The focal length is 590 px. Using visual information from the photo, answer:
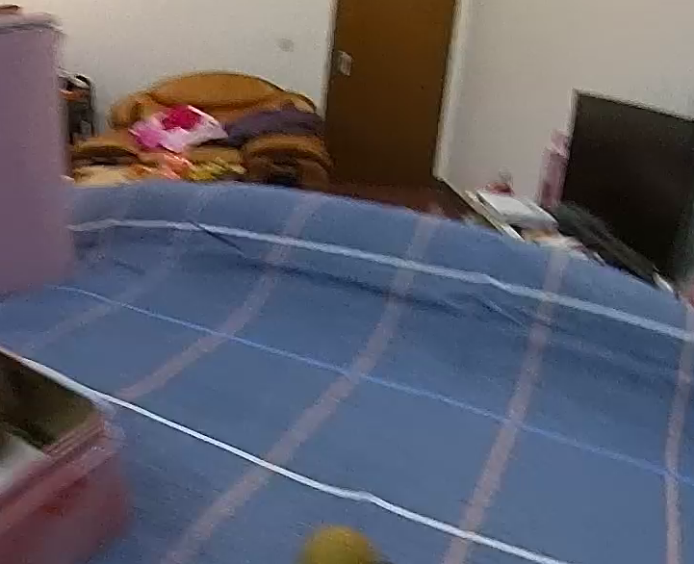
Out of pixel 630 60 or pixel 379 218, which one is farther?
pixel 630 60

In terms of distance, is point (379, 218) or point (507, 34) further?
point (507, 34)

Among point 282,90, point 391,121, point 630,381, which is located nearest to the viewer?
point 630,381

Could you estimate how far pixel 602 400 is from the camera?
29.7cm

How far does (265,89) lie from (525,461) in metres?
3.878

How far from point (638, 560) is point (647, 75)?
1.996m

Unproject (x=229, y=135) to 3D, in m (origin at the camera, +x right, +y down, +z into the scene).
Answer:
(-0.682, -0.886, 3.383)

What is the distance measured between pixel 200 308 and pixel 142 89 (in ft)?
13.457

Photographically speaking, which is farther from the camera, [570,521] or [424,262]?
[424,262]

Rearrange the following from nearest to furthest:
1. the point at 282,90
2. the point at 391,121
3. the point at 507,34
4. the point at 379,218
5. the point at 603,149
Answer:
the point at 379,218, the point at 603,149, the point at 507,34, the point at 282,90, the point at 391,121

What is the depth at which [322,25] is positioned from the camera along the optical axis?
3.979 metres

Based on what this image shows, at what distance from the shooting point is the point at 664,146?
4.690 feet

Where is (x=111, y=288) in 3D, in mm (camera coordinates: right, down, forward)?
(-170, -2, 408)

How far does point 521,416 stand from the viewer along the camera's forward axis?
292mm

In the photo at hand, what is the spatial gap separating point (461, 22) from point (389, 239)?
4220mm

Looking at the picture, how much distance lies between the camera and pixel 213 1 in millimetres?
3829

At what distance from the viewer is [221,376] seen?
307mm

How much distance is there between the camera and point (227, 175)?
2.381 metres

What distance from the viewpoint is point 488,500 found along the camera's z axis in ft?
0.756

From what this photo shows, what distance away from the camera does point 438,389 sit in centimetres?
30.9

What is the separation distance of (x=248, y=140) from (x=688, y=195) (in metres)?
2.576

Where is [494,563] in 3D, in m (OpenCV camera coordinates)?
(0.055, 0.103, 0.197)

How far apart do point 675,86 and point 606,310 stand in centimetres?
168.8
